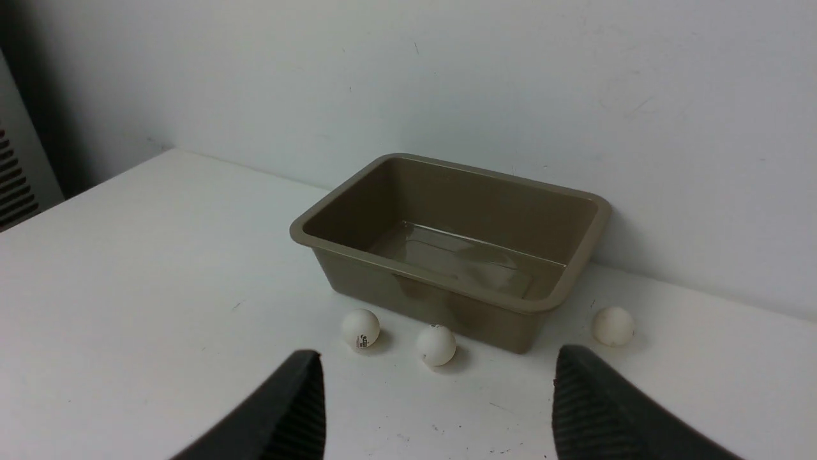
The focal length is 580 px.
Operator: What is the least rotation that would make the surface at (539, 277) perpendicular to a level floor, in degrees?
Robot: 90°
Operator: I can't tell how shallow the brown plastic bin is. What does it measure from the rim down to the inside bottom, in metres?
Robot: 0.091 m
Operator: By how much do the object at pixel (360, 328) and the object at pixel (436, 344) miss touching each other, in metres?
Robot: 0.047 m
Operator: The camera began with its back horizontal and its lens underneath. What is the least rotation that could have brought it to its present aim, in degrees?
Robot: 58°
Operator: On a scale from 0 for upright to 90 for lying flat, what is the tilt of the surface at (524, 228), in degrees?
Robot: 6°
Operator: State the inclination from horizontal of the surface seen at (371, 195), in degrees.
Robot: 78°
